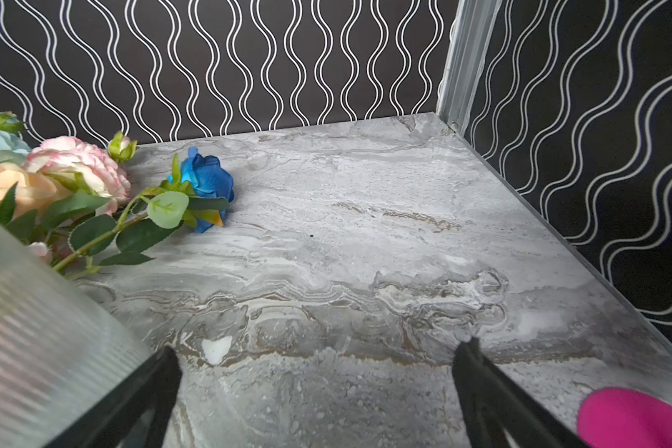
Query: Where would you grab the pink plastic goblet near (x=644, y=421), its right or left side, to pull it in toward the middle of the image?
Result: Left.
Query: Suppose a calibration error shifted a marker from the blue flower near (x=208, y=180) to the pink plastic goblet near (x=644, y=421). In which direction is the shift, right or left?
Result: Right.
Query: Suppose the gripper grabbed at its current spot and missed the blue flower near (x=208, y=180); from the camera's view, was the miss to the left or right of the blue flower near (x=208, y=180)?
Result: Right.
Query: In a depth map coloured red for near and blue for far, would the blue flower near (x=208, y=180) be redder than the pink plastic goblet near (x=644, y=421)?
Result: No.
